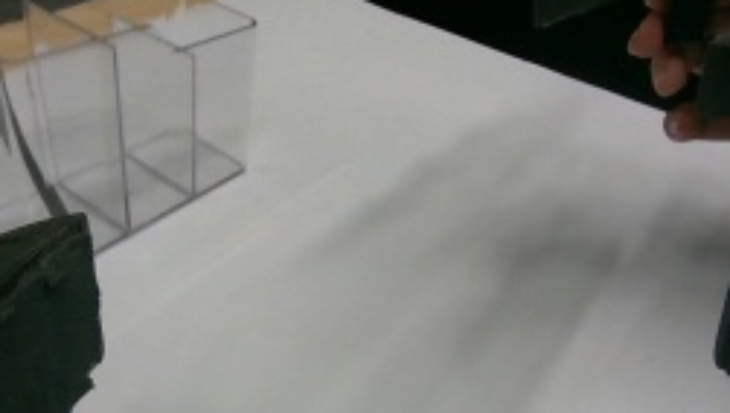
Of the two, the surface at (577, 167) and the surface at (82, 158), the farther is the surface at (577, 167).
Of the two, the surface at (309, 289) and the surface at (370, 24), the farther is the surface at (370, 24).
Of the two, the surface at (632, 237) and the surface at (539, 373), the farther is the surface at (632, 237).
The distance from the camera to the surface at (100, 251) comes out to 28.6 centimetres.
